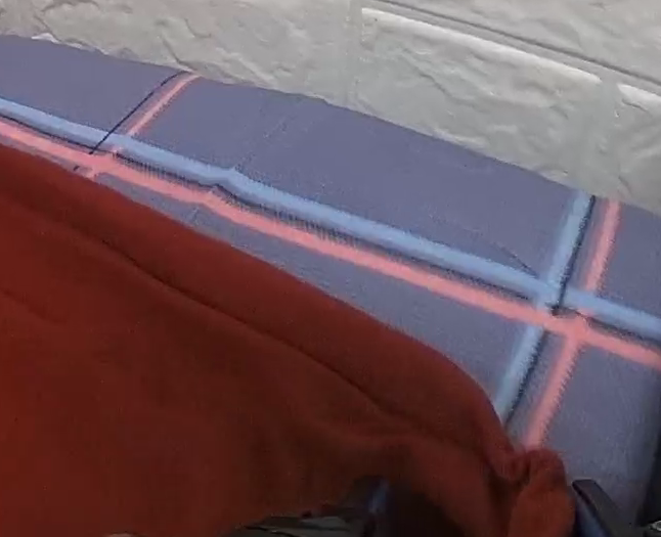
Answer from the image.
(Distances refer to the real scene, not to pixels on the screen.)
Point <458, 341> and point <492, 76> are 0.097 meters apart.
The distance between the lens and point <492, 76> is 0.224 meters.
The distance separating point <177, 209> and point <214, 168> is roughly 0.019 meters.
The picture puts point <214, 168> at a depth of 0.210 meters.
